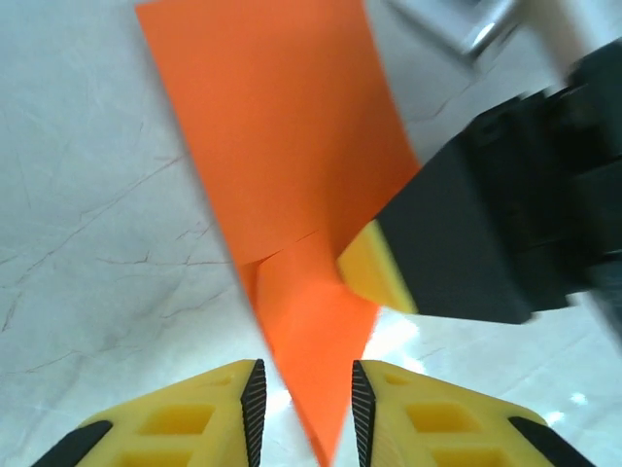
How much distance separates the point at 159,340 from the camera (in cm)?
14.2

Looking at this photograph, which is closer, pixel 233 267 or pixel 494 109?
pixel 494 109

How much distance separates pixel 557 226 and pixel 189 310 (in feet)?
0.41

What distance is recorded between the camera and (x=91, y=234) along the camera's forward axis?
13.6 cm

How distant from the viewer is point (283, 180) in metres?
0.16

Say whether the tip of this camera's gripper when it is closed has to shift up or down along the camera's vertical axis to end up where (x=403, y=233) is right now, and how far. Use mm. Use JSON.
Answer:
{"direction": "up", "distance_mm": 36}

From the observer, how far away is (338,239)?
0.544 feet

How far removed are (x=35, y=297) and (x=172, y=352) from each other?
0.05 metres

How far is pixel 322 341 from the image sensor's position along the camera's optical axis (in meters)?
0.16

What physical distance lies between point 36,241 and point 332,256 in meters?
0.11

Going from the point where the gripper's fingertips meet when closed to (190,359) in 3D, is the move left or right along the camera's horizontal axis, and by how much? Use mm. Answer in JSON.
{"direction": "left", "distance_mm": 45}

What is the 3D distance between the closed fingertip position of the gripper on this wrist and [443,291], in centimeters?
5.4

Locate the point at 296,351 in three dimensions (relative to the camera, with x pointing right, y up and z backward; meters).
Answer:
(-0.004, -0.048, -0.158)

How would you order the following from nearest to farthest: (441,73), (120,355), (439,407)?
(439,407), (120,355), (441,73)

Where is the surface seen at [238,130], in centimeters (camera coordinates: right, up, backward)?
(-2.7, 4.2, -15.3)

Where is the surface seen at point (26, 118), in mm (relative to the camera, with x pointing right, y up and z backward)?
(-97, 40, -131)

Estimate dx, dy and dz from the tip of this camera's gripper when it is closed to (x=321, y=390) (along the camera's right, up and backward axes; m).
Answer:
(0.006, -0.031, -0.068)

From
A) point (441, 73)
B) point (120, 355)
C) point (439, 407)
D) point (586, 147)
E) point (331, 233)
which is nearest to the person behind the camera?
point (439, 407)

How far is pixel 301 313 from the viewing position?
0.16 m

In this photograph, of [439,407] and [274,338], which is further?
[274,338]

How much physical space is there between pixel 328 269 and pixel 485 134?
0.08 metres

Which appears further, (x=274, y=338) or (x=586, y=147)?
(x=274, y=338)

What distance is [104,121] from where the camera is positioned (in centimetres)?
13.8

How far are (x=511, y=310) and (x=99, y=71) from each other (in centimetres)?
16.1

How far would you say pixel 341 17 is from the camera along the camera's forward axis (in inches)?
6.68

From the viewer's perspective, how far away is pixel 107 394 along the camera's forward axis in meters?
0.14

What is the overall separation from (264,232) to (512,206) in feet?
0.29
